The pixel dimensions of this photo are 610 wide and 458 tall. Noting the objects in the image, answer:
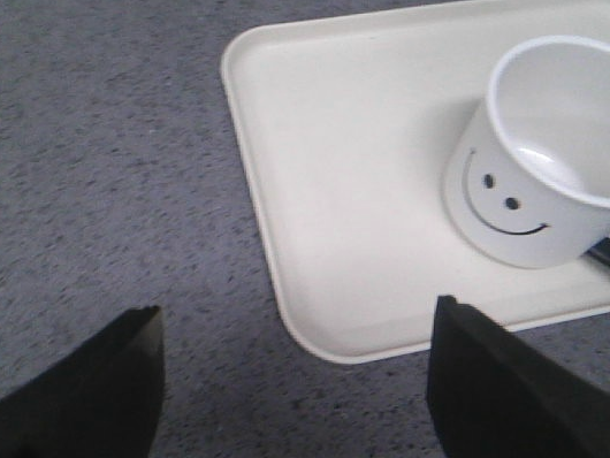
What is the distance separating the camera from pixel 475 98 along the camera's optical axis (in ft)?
1.19

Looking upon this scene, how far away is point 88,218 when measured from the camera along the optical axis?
1.008 feet

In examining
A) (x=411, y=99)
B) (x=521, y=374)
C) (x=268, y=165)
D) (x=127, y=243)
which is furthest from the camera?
(x=411, y=99)

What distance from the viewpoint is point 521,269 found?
314 mm

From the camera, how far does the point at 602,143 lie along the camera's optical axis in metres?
0.30

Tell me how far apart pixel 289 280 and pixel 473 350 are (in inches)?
8.07

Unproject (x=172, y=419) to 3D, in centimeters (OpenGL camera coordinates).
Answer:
(-6.2, -8.9, -26.9)

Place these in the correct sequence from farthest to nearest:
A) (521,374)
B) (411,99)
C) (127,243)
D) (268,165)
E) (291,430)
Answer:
1. (411,99)
2. (268,165)
3. (127,243)
4. (291,430)
5. (521,374)

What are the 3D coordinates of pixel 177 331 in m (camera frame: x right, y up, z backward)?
(-0.064, -0.052, -0.286)

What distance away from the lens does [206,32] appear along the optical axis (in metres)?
0.37

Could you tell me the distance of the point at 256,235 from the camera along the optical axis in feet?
1.02

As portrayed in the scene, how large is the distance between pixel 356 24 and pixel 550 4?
5.56 inches

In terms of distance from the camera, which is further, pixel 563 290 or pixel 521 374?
pixel 563 290

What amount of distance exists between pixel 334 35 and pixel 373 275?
167mm

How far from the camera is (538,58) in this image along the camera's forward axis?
0.27 m

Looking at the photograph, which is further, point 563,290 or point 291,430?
point 563,290

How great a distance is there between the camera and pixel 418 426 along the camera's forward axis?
277 mm

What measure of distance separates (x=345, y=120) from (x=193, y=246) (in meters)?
0.12

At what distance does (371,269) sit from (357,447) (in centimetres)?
8.9

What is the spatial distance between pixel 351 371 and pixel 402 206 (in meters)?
0.10

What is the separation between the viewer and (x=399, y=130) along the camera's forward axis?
1.136 ft

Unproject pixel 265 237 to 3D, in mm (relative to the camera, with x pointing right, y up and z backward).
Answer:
(-21, -5, -296)

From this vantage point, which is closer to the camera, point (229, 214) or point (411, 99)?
point (229, 214)
